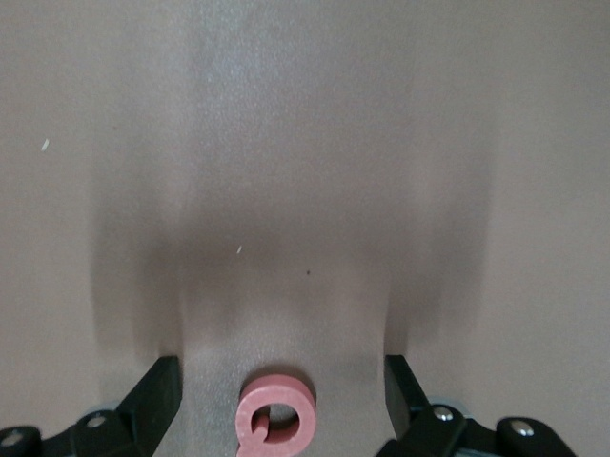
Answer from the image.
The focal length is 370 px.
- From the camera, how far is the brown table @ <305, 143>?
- 13.6 centimeters
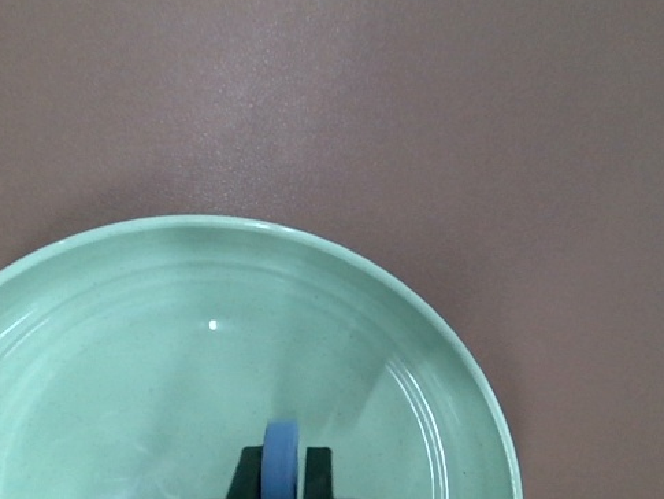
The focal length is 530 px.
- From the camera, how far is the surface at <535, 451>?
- 18.7 centimeters
